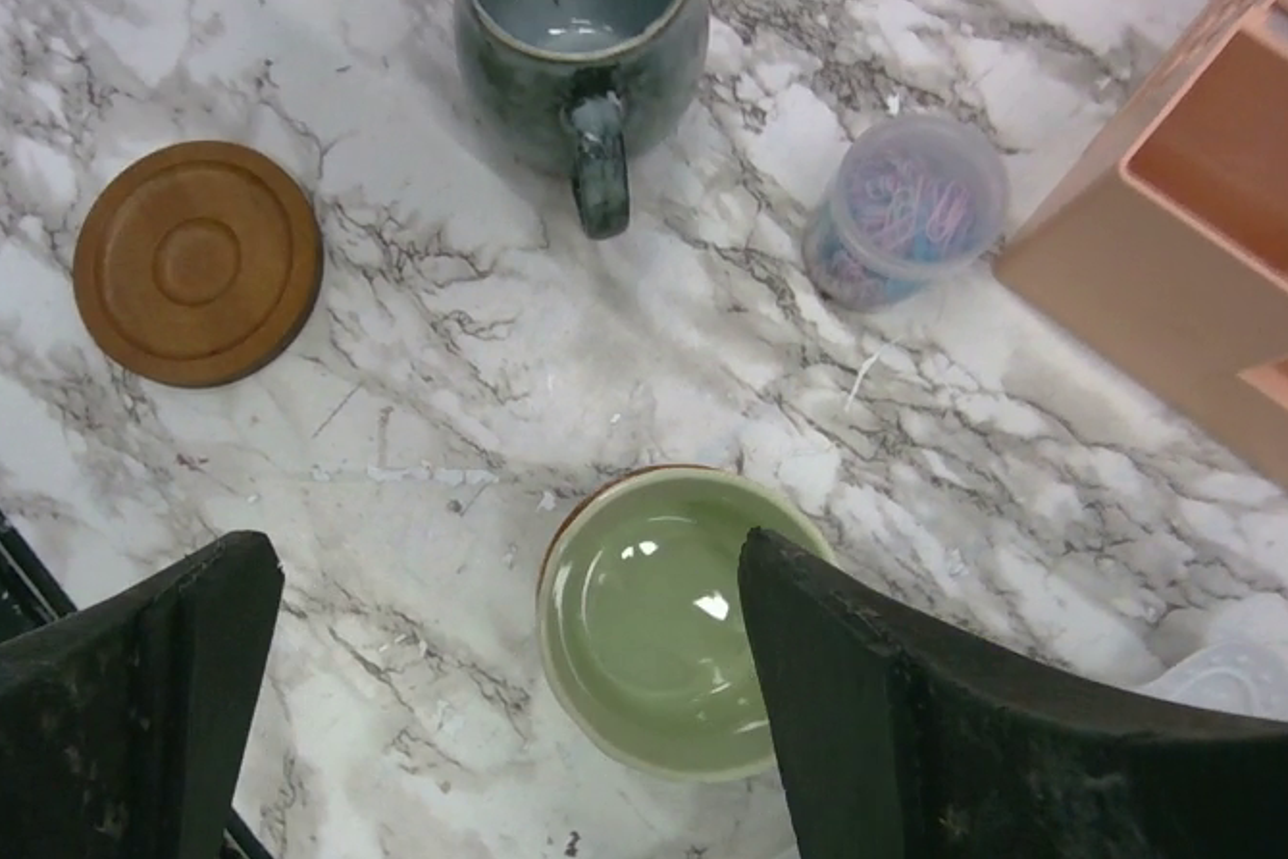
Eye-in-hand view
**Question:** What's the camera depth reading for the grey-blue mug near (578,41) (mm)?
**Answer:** 296 mm

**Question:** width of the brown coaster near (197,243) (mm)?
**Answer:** 109 mm

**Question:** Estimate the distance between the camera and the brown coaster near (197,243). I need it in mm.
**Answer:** 363 mm

